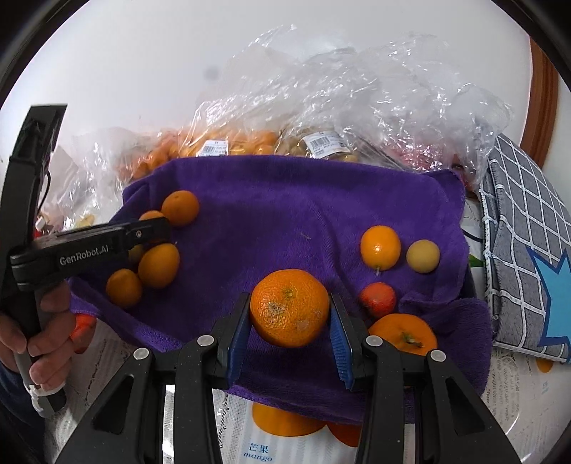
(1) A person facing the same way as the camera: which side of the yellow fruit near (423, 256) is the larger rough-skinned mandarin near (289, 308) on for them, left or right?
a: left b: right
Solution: a
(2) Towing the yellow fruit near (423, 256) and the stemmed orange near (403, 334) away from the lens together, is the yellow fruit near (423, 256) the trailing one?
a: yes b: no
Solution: b
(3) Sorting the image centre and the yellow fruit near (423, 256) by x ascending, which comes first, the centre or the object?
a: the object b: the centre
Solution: b
